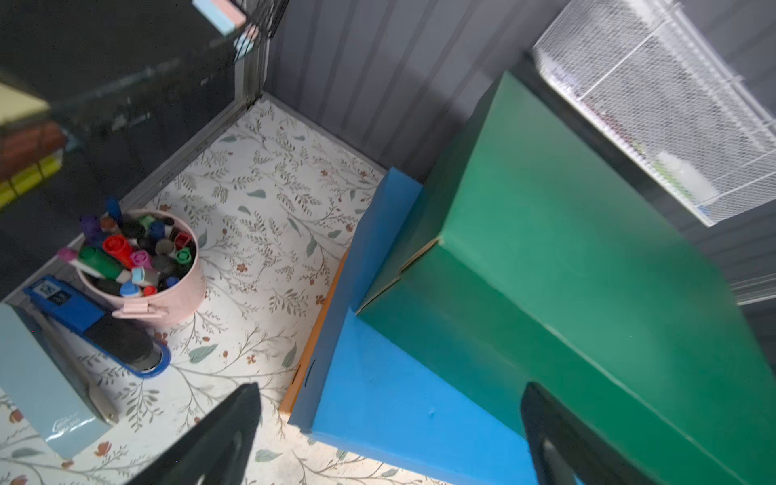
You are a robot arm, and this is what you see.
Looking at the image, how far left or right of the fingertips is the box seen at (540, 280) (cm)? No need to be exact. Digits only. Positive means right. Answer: +8
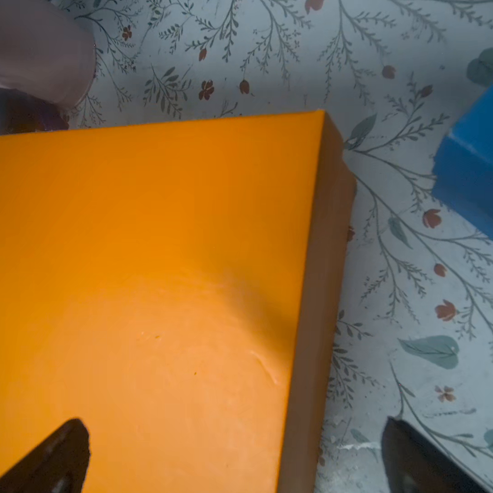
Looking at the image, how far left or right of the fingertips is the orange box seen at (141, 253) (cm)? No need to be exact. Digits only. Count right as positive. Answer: -5
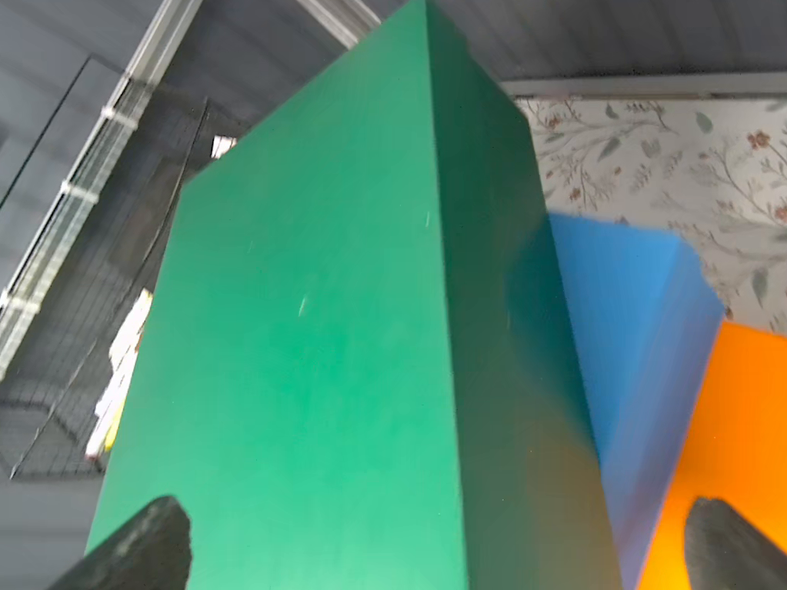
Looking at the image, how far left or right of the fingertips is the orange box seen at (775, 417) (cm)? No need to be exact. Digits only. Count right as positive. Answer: +20
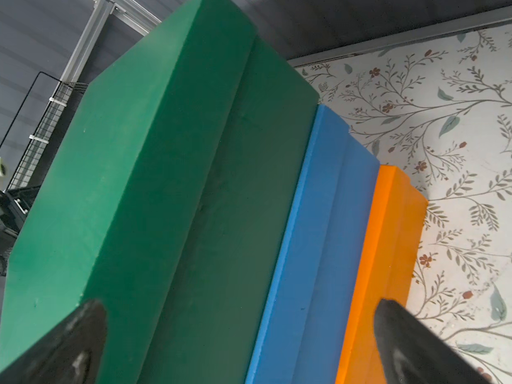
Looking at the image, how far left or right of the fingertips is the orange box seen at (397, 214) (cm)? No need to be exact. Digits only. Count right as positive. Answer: +16
